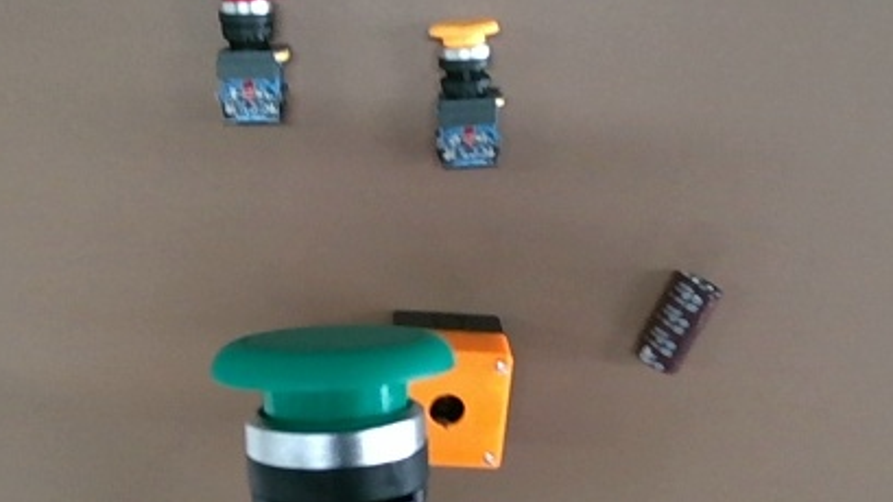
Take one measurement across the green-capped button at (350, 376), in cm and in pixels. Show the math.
True size ≈ 3.5 cm
Opposite edges: (226, 385), (442, 371)
Size in the image = √((442 − 226)² + (385 − 371)²) = 216 px
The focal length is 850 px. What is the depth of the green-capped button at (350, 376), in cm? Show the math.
Distance from the camera = focal length × true size / size in the image = 850 × 3.5 / 216 = 13.8 cm
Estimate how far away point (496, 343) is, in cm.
50.8
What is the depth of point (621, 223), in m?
0.53
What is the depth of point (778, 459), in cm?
59.6
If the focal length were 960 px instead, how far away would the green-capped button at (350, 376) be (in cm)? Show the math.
Distance from the camera = focal length × true size / size in the image = 960 × 3.5 / 216 = 15.6 cm
